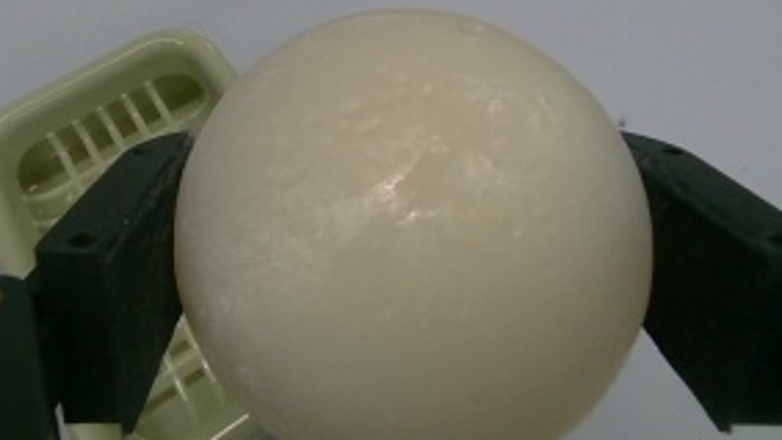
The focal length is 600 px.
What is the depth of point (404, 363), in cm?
6.7
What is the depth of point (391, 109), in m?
0.074
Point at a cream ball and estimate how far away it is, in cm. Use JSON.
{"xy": [413, 225], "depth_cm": 6.9}
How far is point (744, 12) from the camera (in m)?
0.240
